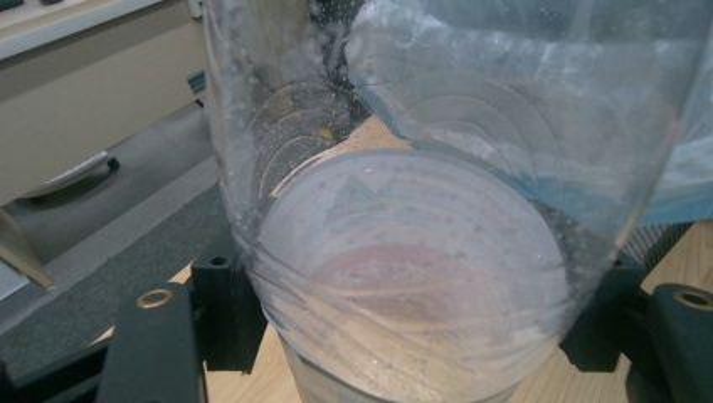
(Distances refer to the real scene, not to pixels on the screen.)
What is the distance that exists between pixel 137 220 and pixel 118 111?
44.5cm

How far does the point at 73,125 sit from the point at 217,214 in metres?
0.536

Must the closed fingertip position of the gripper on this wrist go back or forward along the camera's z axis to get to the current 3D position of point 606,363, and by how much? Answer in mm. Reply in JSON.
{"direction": "back", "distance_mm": 34}

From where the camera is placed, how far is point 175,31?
1.268m

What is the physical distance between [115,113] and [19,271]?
1.978 ft

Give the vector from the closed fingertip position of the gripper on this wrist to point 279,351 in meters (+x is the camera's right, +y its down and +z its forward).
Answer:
(-0.084, 0.138, 0.238)

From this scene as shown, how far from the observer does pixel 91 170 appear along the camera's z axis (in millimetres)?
1656

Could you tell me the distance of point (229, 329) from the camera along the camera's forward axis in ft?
0.255

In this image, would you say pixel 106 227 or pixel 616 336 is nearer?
pixel 616 336

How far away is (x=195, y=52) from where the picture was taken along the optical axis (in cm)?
134.8

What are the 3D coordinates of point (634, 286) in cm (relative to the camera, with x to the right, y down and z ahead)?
(5.8, 1.8, 7.6)

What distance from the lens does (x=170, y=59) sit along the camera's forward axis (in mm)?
1293

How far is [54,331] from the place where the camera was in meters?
1.126

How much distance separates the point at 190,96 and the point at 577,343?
155.5 cm

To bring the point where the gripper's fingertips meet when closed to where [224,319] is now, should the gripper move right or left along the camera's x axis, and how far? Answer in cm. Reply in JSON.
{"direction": "left", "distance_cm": 3.8}

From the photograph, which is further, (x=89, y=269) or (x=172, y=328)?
(x=89, y=269)

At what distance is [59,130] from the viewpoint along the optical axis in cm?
114.0

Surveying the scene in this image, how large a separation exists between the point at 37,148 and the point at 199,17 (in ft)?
2.223

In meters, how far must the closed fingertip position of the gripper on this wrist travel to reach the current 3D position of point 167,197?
1.629

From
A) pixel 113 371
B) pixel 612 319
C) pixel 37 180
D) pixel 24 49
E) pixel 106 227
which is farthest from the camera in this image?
pixel 106 227

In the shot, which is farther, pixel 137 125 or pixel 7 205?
pixel 7 205

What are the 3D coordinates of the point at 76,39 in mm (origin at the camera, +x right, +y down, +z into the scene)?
(-835, -485, 1079)

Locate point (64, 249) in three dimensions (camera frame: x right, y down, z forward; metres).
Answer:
(-1.122, 0.183, 1.390)

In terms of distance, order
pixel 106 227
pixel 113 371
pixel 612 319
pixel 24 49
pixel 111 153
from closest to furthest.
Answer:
pixel 113 371, pixel 612 319, pixel 24 49, pixel 106 227, pixel 111 153

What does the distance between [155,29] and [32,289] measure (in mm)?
998

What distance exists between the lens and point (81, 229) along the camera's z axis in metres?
1.462

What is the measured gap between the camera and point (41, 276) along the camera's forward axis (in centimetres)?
122.6
